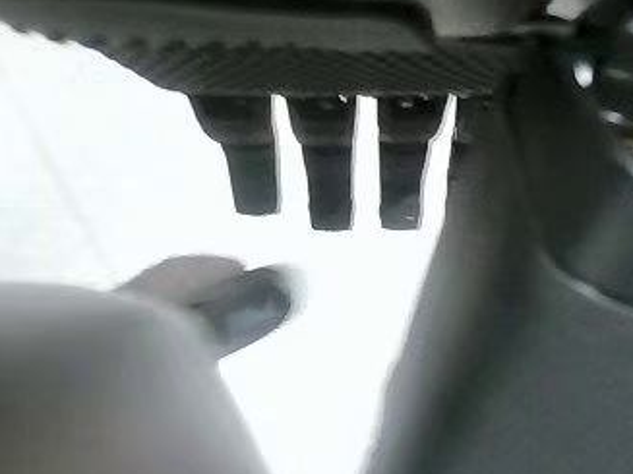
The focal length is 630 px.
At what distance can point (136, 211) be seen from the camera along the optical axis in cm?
64.4

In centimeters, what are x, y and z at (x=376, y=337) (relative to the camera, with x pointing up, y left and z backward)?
(-10.7, -6.3, -65.8)

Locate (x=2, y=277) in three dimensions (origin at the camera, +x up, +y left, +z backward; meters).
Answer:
(-0.037, 0.284, -0.610)

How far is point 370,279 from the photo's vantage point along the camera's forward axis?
2.201ft

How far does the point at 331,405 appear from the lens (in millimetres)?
637

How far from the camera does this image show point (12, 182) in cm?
62.9

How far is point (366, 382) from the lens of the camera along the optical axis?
2.123 feet

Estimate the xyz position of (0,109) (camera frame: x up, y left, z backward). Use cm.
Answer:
(12.3, 30.1, -64.1)

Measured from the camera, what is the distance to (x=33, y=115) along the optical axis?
64.5 centimetres

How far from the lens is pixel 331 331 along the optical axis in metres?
0.652

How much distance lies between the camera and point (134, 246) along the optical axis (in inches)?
25.06

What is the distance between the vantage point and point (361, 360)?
0.651m
